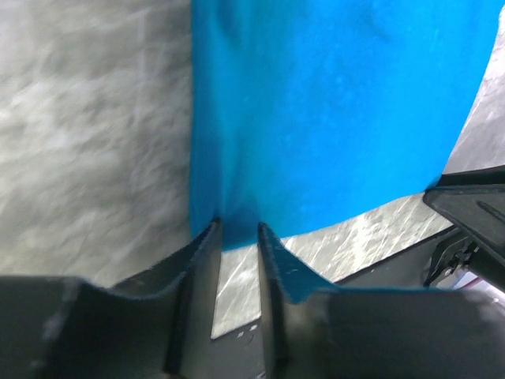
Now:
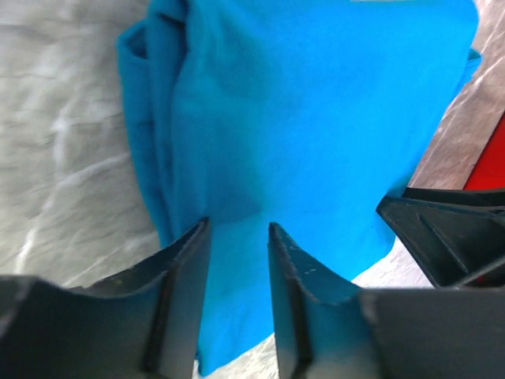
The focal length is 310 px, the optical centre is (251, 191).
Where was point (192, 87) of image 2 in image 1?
moved
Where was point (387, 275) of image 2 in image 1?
out of view
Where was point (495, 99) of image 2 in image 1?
out of view
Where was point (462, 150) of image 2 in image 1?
out of view
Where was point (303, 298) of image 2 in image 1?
on the gripper
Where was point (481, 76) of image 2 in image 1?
out of view
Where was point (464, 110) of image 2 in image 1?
out of view
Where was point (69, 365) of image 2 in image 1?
on the gripper
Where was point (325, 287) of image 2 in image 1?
on the gripper
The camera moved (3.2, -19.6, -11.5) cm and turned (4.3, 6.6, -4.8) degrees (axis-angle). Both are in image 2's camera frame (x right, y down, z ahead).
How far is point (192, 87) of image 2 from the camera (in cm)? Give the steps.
Match in image 1: it moved, so can't triangulate
Depth ≈ 10.1 cm
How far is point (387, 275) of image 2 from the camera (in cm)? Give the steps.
Match in image 1: out of view, so can't triangulate
Depth ≈ 39.0 cm
